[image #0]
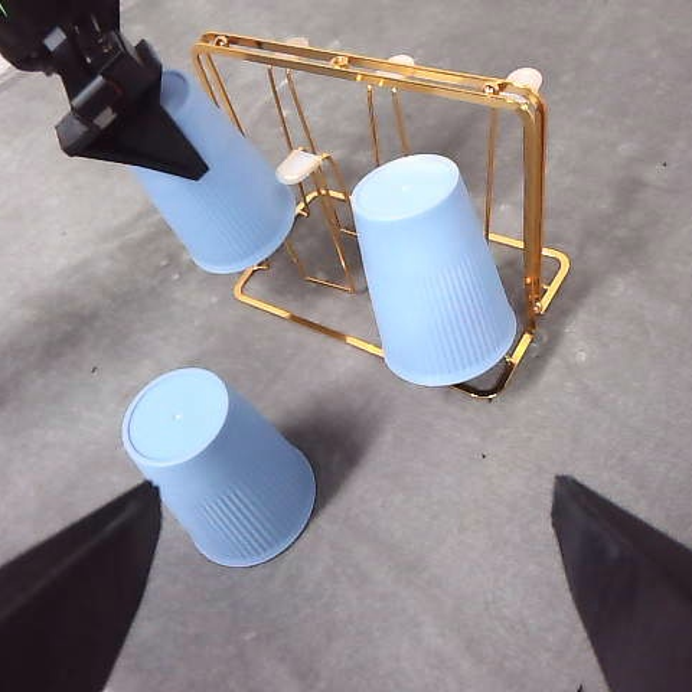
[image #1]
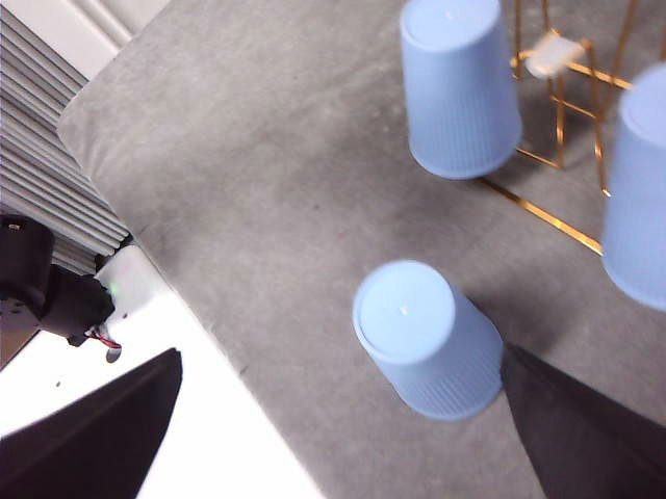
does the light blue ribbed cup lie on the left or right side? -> Right
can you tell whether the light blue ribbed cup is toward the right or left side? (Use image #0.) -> Left
